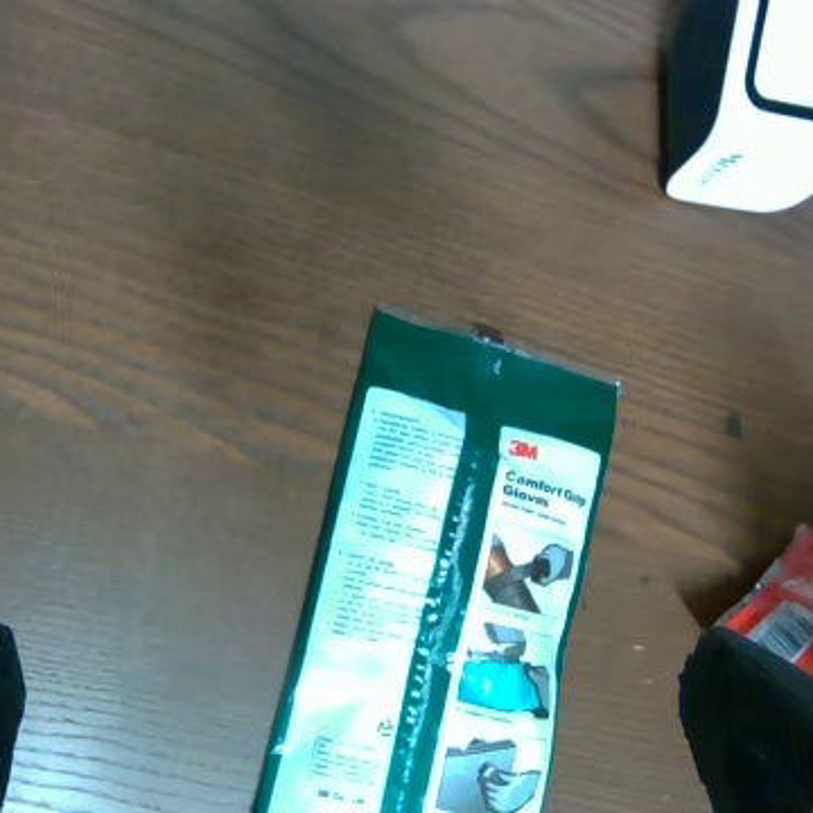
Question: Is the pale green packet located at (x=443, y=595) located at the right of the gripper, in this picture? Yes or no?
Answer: Yes.

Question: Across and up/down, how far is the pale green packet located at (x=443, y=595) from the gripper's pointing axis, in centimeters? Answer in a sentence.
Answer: It's 5 centimeters to the right and 16 centimeters down in the gripper's frame.

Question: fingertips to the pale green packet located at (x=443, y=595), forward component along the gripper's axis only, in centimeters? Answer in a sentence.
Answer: Along the tool axis, the pale green packet located at (x=443, y=595) sits beyond the tool tip by 21 centimeters.

